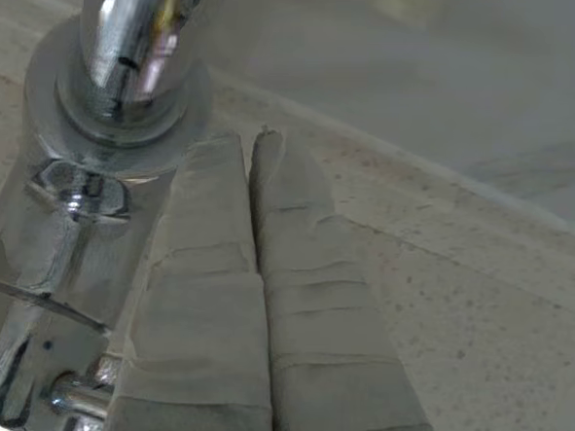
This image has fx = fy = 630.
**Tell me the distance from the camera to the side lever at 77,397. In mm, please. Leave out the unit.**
168

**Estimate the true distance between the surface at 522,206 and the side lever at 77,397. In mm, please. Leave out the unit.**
193

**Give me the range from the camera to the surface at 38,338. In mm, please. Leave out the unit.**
160

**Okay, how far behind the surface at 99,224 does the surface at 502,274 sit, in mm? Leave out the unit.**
134

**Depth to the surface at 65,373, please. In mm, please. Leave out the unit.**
165

